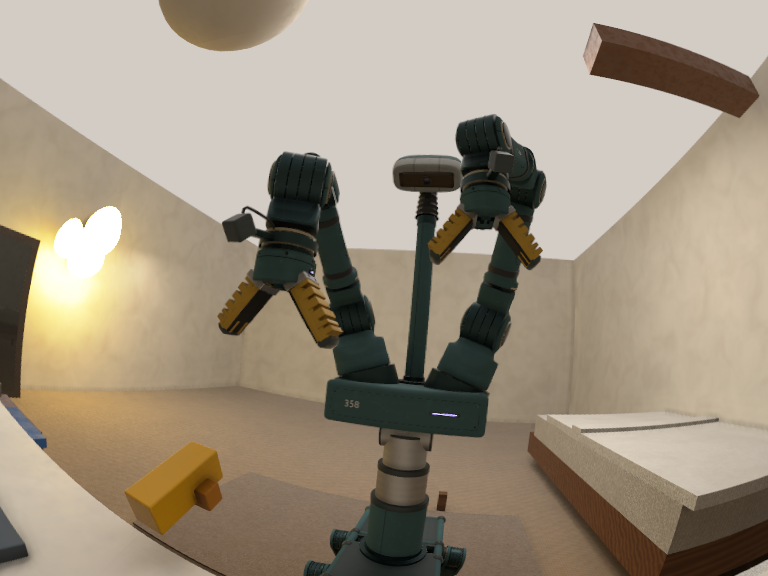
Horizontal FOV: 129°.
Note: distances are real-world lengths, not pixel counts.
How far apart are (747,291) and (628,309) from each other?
2.124 m

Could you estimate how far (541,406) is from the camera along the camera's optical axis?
17.701 feet

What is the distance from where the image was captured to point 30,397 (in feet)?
6.624

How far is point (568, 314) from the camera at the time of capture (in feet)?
18.461

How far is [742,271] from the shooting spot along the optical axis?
5.049 feet

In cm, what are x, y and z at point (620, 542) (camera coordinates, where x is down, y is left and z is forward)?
(120.7, -112.1, 101.5)

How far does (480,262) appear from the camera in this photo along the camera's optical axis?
20.171ft

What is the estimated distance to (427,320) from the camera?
3.028 feet

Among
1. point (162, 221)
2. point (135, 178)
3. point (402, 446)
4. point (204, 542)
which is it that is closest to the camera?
point (402, 446)

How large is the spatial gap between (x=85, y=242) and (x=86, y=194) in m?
0.856

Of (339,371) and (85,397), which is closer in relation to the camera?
(339,371)

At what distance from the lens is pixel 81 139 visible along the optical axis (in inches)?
105.96

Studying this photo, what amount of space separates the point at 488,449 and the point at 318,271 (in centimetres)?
460.6

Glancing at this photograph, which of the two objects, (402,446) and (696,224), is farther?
(696,224)

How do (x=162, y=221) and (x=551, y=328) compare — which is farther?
(x=551, y=328)

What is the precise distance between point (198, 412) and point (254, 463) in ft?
5.841

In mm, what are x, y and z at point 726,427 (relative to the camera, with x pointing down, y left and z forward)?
(992, -2436, 1390)

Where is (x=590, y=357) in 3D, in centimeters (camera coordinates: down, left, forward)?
(110.4, -328.0, 465.8)

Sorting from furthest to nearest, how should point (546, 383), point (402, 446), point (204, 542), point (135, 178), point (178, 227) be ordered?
point (546, 383), point (178, 227), point (135, 178), point (204, 542), point (402, 446)

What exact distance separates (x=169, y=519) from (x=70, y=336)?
4.498m

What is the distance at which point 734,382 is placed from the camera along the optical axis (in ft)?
4.973

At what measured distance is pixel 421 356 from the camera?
2.943 feet

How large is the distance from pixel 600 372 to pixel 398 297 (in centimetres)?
374.6
